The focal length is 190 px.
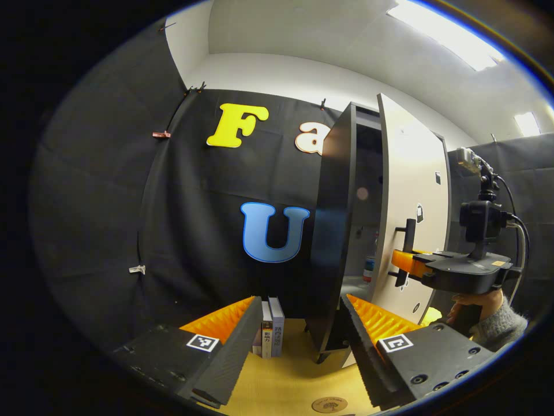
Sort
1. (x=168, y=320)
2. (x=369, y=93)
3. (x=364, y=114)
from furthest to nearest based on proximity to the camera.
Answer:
(x=369, y=93) → (x=168, y=320) → (x=364, y=114)

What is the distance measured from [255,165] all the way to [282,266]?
554mm

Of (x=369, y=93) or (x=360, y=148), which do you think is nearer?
(x=360, y=148)

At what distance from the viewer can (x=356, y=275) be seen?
69.9 centimetres

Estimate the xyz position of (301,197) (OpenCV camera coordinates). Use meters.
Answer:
(0.117, -0.058, 0.878)

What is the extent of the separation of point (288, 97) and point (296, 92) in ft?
0.275

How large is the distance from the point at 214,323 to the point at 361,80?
1.796m

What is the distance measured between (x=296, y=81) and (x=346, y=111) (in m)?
0.825

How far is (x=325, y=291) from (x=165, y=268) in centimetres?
74.8

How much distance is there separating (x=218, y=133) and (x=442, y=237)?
1.047m

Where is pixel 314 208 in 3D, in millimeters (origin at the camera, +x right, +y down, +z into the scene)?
(180, 1, 881)

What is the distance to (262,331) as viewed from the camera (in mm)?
428

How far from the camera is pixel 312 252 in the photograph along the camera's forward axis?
673mm

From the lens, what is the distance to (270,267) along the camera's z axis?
0.828m

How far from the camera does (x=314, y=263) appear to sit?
0.619 metres

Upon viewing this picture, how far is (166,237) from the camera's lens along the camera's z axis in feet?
2.479

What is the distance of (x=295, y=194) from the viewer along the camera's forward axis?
2.870 feet

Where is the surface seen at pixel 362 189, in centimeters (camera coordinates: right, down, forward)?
(36.4, -9.0, 72.4)

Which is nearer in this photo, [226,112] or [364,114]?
[364,114]

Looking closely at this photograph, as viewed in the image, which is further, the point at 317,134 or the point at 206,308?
the point at 317,134

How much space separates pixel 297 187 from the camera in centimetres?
87.9

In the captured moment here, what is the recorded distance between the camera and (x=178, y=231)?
2.530 ft

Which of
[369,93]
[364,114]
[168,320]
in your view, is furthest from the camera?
[369,93]
